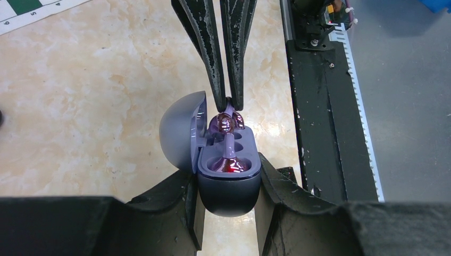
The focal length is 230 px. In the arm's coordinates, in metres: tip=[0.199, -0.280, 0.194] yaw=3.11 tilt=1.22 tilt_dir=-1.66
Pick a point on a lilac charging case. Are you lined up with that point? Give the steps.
Lilac charging case: at (193, 149)
Where the gripper would land if lowered straight down: (229, 157)
Offset right in the image ≈ -0.023 m
Offset up in the image ≈ -0.010 m (as if seen from straight overhead; perspective puts the point's pixel above the landing spot)
Image right, in the arm's axes = (cos(yaw), sin(yaw)) = (cos(3.11), sin(3.11)) = (-1.000, 0.032)
Image up, in the arm's axes = (-sin(yaw), cos(yaw)) = (-0.032, -1.000)
Move = offset right × image right + offset up × image up = -0.023 × (-1.000, 0.032) + (-0.010) × (-0.032, -1.000) = (0.023, 0.009) m
Target = tip + move = (0.199, -0.280) + (0.023, 0.009) = (0.222, -0.271) m
Length of the move = √(0.023² + 0.009²) = 0.025 m
Lined up (within 0.02 m)? 0.025 ≥ 0.02, so no
